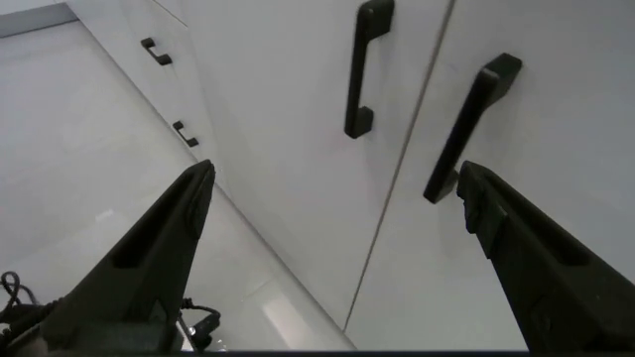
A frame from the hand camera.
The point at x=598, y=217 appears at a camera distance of 6.1 inches.
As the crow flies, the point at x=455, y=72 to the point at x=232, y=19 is 10.9 inches.
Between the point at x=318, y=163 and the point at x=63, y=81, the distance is 52.7 inches.
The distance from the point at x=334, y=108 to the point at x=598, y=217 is 7.8 inches.
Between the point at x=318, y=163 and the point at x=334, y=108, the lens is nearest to the point at x=334, y=108.
